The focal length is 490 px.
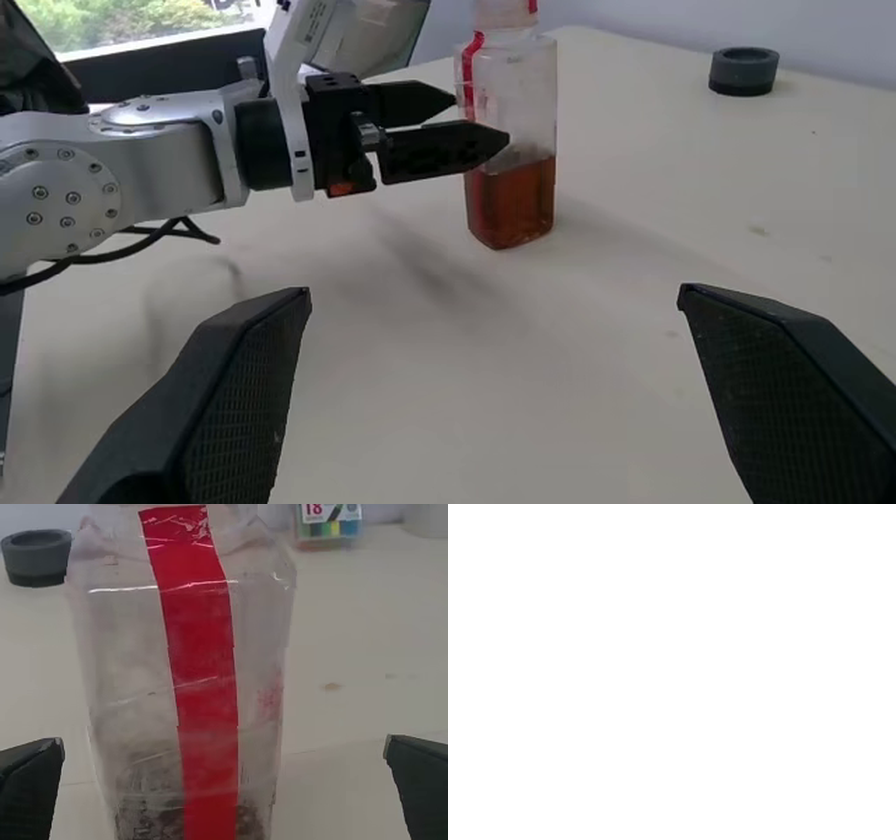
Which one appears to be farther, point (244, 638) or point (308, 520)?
point (308, 520)

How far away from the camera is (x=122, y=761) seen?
11.2cm

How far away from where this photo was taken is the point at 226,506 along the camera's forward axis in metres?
0.10

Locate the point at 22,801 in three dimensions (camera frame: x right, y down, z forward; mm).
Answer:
(-33, 21, 77)

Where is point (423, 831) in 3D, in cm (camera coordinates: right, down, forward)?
(3.7, 3.0, 9.1)

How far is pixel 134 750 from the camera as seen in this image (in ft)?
0.36

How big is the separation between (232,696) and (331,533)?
1.517 ft

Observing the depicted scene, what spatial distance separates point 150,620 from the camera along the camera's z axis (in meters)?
0.10

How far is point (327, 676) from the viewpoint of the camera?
311 mm

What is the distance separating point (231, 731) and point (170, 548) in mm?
41

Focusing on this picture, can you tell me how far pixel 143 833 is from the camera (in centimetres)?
12.1

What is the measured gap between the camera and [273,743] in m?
0.12

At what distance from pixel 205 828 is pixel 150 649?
0.05 meters

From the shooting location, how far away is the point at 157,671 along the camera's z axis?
0.329ft

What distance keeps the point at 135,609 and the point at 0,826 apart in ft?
0.15

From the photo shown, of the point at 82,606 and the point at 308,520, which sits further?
the point at 308,520

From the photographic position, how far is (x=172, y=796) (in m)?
0.12

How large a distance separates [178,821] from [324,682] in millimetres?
203

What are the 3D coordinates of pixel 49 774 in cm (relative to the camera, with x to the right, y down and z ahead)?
(-3.6, 2.1, 9.7)

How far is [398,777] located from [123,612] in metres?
0.07

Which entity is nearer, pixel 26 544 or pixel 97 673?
pixel 97 673
